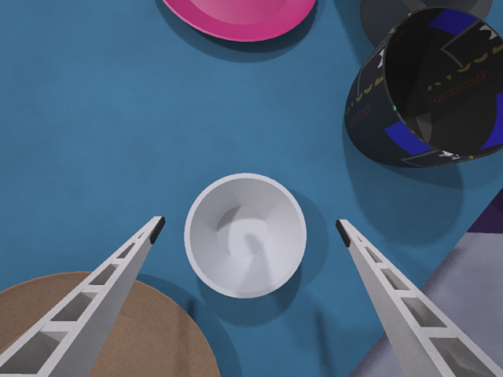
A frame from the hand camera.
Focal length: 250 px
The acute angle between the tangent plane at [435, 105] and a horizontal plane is 69°.
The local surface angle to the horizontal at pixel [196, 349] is 26°.
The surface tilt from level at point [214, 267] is 61°.
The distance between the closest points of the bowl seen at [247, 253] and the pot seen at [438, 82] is 8.1 centimetres.
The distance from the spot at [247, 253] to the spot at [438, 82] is 24.3 centimetres.
